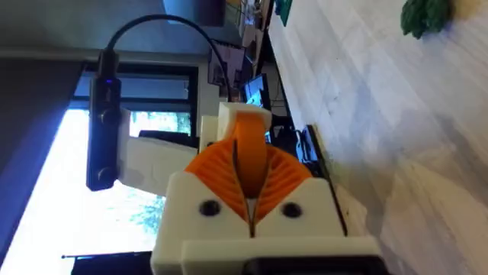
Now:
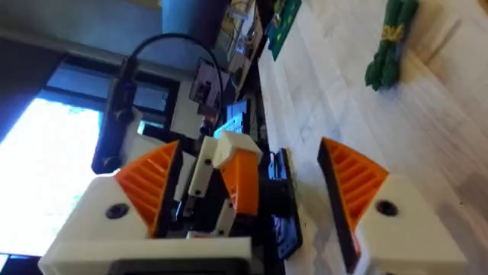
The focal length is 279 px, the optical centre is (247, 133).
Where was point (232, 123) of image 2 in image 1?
[252, 102]
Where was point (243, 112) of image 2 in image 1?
[260, 88]
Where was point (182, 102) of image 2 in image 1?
[203, 87]
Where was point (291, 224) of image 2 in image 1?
hidden
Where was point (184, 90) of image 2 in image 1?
[202, 75]
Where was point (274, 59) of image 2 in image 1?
[284, 24]
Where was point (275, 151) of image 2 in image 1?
[301, 129]
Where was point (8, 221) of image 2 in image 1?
[69, 226]
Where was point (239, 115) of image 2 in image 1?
[257, 92]
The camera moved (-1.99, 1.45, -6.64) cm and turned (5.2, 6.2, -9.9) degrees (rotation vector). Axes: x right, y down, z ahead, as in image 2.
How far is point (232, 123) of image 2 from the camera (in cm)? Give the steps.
Match in image 1: (252, 102)
Lens distortion: small
With the camera's turn undone = (252, 102) rotated by (-5.2, -6.2, 9.9) degrees = (225, 126)
Parallax in x = 225 − 232 = -7 px, too small to triangulate
Depth ≈ 94.2 cm
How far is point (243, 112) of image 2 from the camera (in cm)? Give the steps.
Match in image 1: (260, 88)
Lens distortion: small
With the camera's turn undone = (260, 88) rotated by (-5.2, -6.2, 9.9) degrees = (235, 114)
Parallax in x = 235 − 243 = -8 px, too small to triangulate
Depth ≈ 85.4 cm
